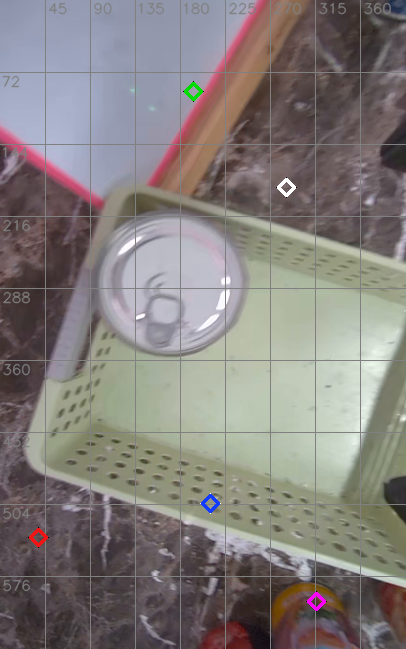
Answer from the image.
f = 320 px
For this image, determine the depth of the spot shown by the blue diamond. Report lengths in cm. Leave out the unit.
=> 24.3
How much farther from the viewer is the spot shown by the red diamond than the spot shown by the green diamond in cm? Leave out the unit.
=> 8.1
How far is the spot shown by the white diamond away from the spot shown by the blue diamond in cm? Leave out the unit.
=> 27.7
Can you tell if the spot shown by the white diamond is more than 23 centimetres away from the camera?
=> yes
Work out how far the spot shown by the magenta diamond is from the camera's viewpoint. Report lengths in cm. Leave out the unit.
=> 27.8
